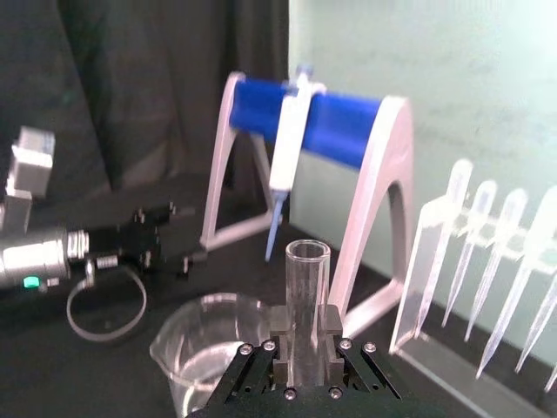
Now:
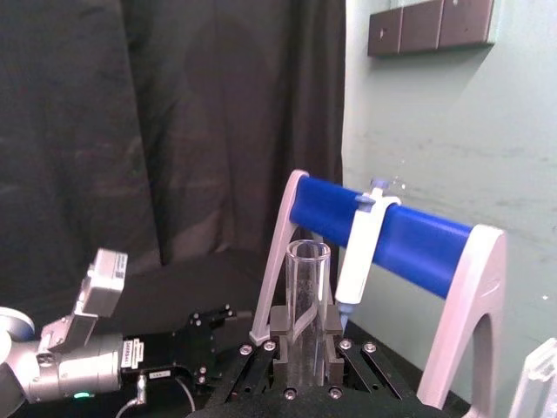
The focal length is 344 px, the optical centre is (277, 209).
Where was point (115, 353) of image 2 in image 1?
[59, 242]
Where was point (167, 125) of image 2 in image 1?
[100, 38]
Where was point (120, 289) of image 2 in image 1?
[49, 167]
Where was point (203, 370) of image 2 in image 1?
[148, 255]
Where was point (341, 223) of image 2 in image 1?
[275, 118]
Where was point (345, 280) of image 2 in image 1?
[277, 169]
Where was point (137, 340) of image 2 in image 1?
[81, 231]
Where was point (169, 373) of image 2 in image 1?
[116, 260]
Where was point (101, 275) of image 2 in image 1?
[27, 150]
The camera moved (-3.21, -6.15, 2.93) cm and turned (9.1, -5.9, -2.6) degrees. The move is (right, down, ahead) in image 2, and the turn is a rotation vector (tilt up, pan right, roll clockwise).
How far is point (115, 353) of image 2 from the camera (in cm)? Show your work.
Match in image 1: (59, 242)
Lens distortion: small
With the camera's turn undone = (59, 242) rotated by (-9.1, 5.9, 2.6) degrees = (99, 286)
Disparity in y = 286 - 353 = -67 px
Pixels from centre = 286 - 209 = 77 px
Depth = (focal length * move down - pixels from centre * move ahead) / disparity = (344 * (-6.15) - 77 * 2.93) / (-67) = (-2115.6 - 225.61) / (-67) = -2341.21 / (-67) = 34.9 cm
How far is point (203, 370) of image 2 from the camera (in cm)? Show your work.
Match in image 1: (148, 255)
Lens distortion: small
With the camera's turn undone = (148, 255) rotated by (-9.1, 5.9, 2.6) degrees = (180, 305)
Disparity in y = 305 - 370 = -65 px
Pixels from centre = 305 - 209 = 96 px
Depth = (focal length * move down - pixels from centre * move ahead) / disparity = (344 * (-6.15) - 96 * 2.93) / (-65) = (-2115.6 - 281.28) / (-65) = -2396.88 / (-65) = 36.9 cm
